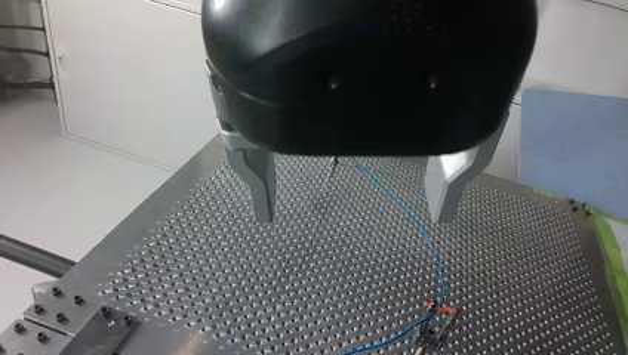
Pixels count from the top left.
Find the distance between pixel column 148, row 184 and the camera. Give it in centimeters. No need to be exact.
188 cm.
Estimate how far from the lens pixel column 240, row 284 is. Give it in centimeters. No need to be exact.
64 cm.
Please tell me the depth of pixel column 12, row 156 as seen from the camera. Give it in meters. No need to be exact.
1.86 m.
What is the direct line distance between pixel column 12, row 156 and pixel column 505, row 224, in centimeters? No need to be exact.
191 cm.
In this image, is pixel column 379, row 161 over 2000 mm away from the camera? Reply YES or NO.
NO.
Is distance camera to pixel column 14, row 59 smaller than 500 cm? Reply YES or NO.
YES.
